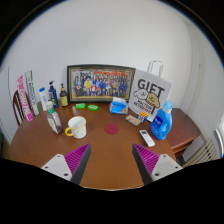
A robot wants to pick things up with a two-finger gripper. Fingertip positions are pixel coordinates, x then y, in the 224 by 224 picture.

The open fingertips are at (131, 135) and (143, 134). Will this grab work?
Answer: No

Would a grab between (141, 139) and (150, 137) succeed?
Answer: Yes

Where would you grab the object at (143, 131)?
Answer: [[139, 139], [151, 136]]

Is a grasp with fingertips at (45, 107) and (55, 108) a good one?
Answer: Yes

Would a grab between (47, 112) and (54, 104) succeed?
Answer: Yes

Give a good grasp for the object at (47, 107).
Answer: [[45, 110], [55, 106]]

